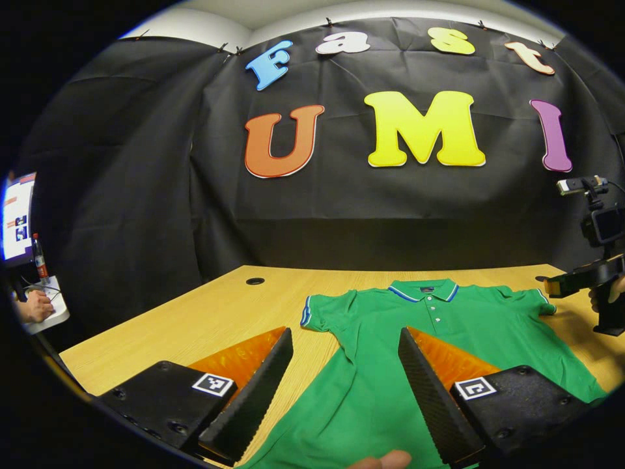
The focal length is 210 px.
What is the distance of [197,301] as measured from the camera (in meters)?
0.410

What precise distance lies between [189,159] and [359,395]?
2.982 feet

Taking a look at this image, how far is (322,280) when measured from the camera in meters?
0.529

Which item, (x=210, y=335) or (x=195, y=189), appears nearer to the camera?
(x=210, y=335)

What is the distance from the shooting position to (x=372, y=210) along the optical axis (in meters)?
0.533

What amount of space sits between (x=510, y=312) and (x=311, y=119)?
74.1 cm

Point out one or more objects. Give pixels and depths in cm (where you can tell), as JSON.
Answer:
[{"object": "green polo shirt", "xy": [389, 335], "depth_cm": 25.6}, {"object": "wooden table", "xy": [211, 319], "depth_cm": 33.5}, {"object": "monitor", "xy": [17, 218]}]

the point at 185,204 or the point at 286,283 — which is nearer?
the point at 286,283

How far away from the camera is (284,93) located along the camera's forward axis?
0.578 meters

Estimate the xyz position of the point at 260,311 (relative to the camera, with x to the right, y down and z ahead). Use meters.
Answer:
(-0.105, 0.165, 0.370)

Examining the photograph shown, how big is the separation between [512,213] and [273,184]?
2.418 feet

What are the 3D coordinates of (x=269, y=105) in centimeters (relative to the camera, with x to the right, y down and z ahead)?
(-17.6, -50.7, 59.8)

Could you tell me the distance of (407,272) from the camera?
51.1cm

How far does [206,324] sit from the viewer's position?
31.6 centimetres

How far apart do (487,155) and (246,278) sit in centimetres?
80.5

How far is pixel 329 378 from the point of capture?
18.5 centimetres

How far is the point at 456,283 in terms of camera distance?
1.301 ft

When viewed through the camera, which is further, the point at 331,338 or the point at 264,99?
the point at 264,99
